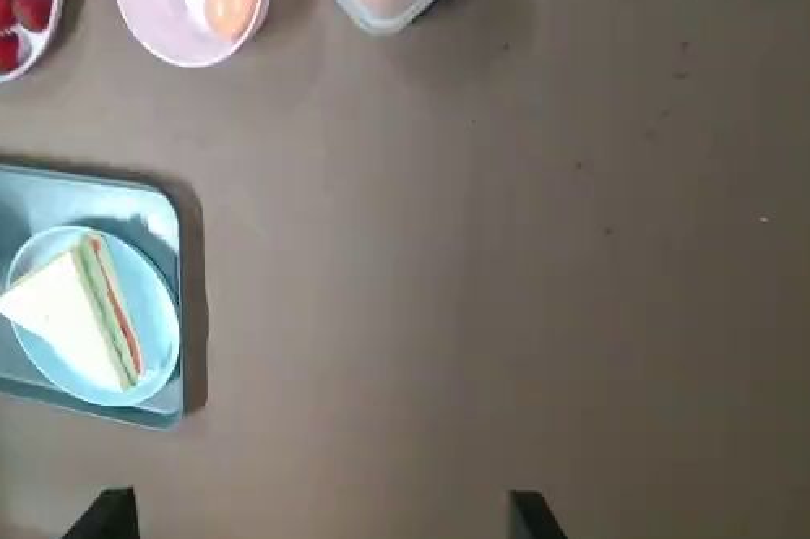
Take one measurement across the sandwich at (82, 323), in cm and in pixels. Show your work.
Physical size ≈ 13.0 cm
Opposite edges: (44, 266), (126, 389)
Apparent size = √((126 − 44)² + (389 − 266)²) = 148 px
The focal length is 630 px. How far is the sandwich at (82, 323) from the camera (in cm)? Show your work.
Distance from the camera = focal length × physical size ÷ apparent size = 630 × 13.0 ÷ 148 = 55.3 cm
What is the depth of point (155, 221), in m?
0.56
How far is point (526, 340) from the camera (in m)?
0.52
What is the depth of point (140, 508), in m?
0.69
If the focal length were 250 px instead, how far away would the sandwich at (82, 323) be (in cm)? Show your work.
Distance from the camera = focal length × physical size ÷ apparent size = 250 × 13.0 ÷ 148 = 22.0 cm
